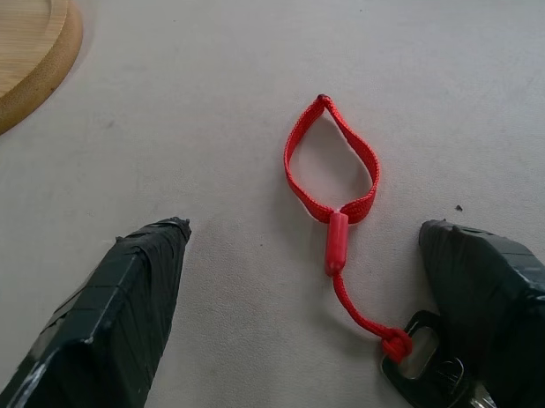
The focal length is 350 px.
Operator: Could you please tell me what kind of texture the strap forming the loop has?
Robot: A woven, braided texture
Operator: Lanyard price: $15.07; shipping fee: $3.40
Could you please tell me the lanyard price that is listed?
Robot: The listed lanyard price is $15.07.
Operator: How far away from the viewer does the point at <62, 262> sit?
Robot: 11 centimetres
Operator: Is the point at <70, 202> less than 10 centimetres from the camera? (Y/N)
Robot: N
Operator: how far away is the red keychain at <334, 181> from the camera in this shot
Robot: 12 centimetres
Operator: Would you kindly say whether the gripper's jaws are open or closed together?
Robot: The gripper's jaws are open, with a gap between them.
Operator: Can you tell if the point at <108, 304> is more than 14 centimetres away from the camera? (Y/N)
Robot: N
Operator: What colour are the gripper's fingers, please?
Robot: Black
